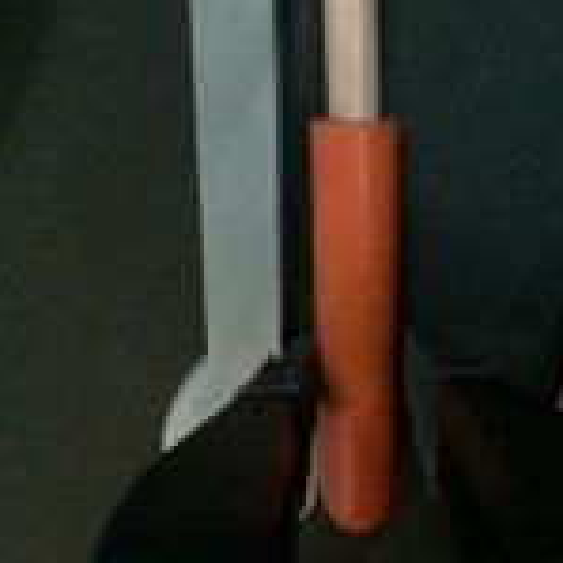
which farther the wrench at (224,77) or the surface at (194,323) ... surface at (194,323)
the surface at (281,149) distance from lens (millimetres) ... 144
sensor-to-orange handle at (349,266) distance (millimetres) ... 137
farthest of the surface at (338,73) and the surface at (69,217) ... surface at (69,217)
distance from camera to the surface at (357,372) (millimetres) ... 143
